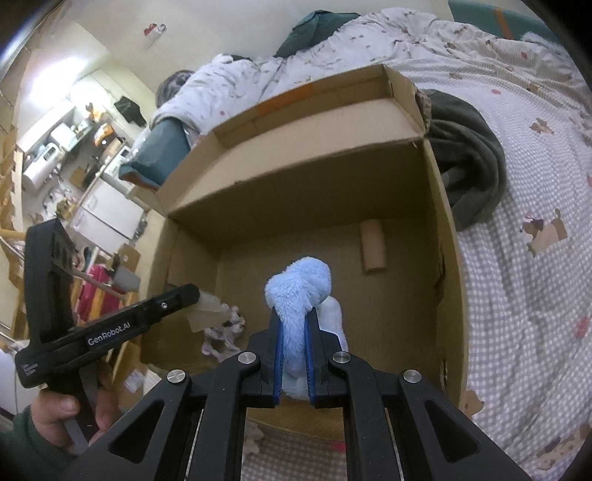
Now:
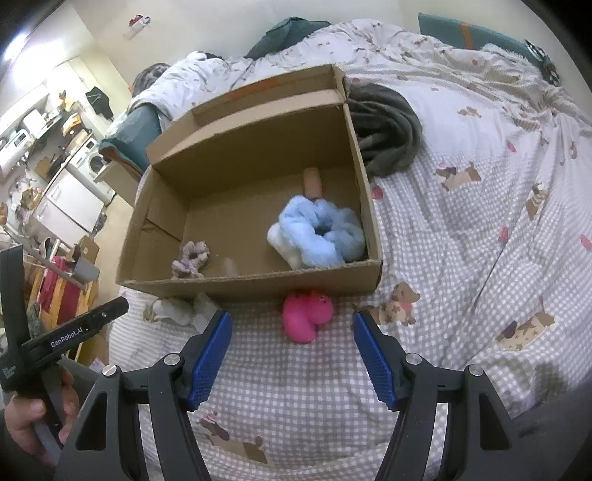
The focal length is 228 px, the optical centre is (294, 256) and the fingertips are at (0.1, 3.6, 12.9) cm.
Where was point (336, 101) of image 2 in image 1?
[411, 135]
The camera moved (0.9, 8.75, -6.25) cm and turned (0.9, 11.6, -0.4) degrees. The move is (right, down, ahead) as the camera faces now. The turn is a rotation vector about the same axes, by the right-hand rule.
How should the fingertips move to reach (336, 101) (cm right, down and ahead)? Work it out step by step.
Same point in image 1: (411, 135)
Lens distortion: too large to triangulate
Estimated depth ≈ 20.8 cm
Right of the camera ≈ 4.7 cm
Down from the camera ≈ -17.2 cm
Offset = (right, down, depth) - fingertips = (4.7, -17.2, 20.8) - (0.1, 3.6, 12.9) = (4.6, -20.8, 7.9) cm
Between the fingers? no
